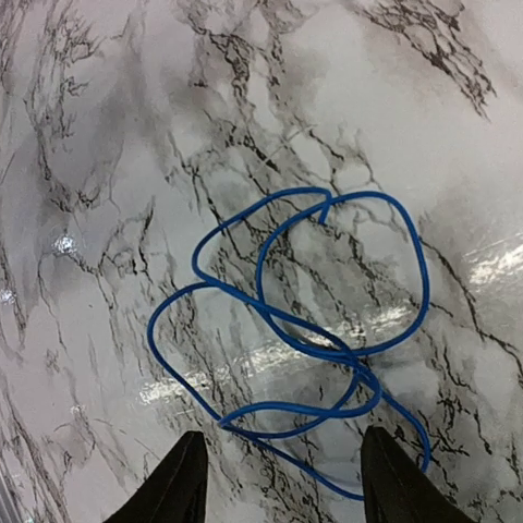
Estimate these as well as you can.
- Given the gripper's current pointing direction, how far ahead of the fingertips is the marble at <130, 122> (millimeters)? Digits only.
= 117
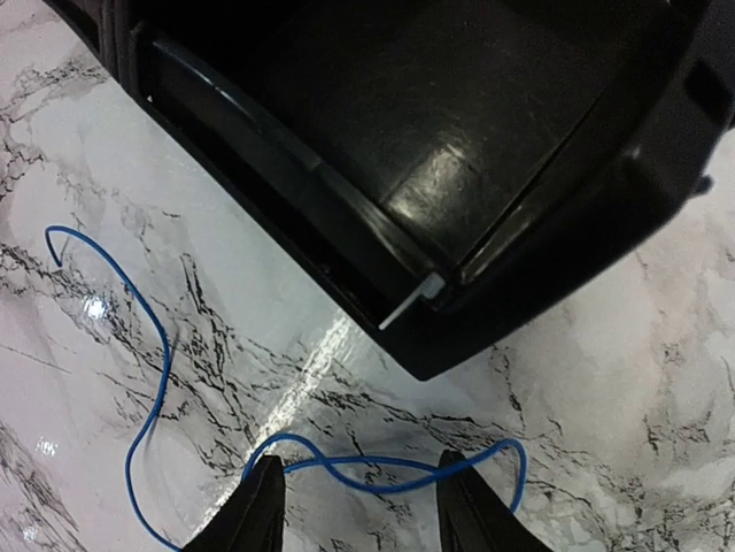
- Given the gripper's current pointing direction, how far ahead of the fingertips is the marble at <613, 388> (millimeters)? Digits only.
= 14
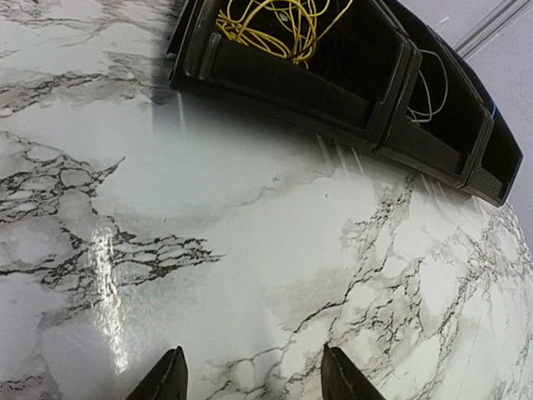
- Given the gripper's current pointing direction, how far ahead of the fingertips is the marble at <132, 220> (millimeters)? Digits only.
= 40
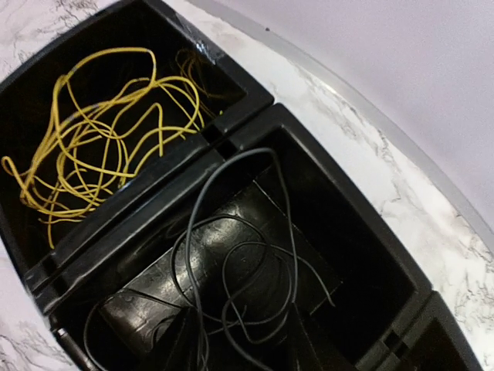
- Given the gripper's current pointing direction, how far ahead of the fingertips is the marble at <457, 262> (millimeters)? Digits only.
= 74
